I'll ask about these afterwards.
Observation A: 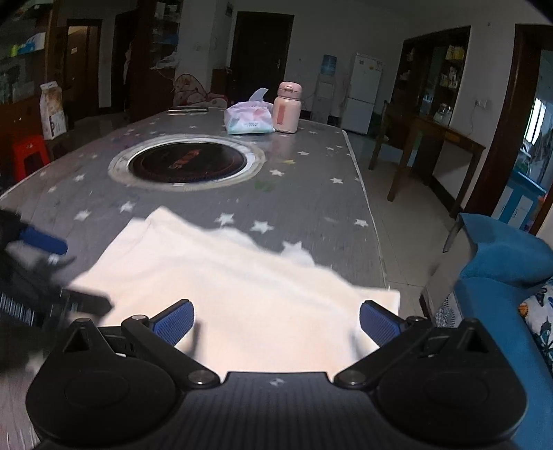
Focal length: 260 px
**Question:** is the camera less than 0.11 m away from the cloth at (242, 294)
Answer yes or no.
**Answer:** No.

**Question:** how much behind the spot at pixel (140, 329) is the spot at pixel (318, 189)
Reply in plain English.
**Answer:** I'd say 0.343 m.

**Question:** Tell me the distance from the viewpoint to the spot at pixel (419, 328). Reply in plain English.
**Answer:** 0.078 m from the camera.

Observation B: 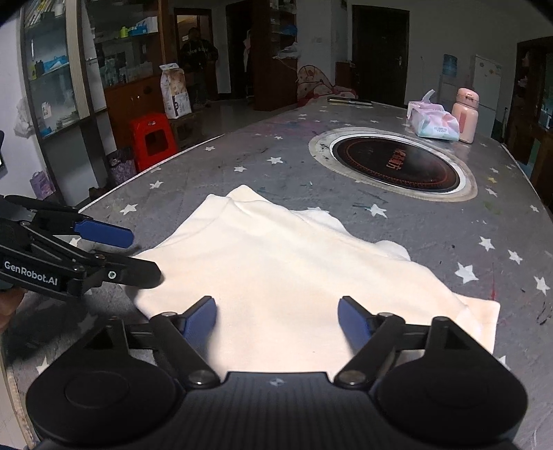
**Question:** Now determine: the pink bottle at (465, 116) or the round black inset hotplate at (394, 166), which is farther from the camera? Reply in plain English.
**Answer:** I'd go with the pink bottle.

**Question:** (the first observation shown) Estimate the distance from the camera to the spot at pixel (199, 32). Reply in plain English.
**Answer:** Estimated at 2.942 m.

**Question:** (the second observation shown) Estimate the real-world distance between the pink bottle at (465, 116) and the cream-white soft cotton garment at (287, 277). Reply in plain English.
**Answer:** They're about 0.674 m apart.

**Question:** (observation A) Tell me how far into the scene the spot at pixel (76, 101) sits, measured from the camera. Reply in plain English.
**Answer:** It's about 2.939 m away.

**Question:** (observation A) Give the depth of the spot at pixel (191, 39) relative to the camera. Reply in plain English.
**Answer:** That's 3.005 m.

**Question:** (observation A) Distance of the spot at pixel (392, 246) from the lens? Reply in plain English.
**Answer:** Its depth is about 1.511 m.

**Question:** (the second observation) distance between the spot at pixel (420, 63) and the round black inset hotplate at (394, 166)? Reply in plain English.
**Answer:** Around 4.614 m.

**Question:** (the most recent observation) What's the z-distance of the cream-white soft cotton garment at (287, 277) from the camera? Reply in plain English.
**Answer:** 0.172 m, roughly.

